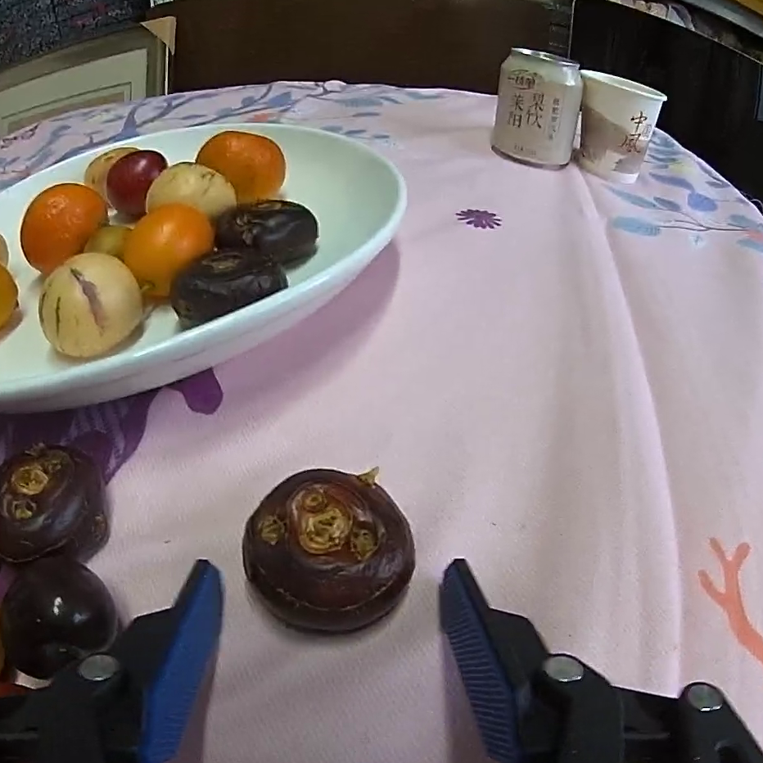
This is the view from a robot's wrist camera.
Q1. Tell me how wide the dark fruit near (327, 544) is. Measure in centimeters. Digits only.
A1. 4.0

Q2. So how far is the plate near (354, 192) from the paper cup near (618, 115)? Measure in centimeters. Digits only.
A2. 24.2

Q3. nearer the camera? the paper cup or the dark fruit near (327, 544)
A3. dark fruit

